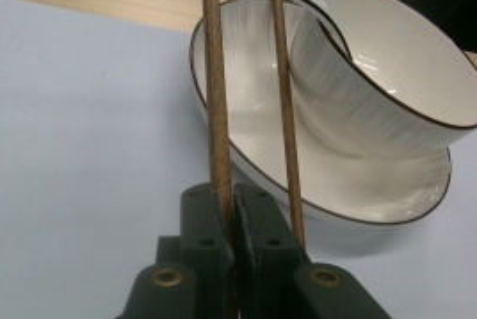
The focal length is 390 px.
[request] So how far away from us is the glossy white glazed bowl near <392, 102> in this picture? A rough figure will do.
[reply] 0.18 m
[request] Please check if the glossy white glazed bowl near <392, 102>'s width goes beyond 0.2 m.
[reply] no
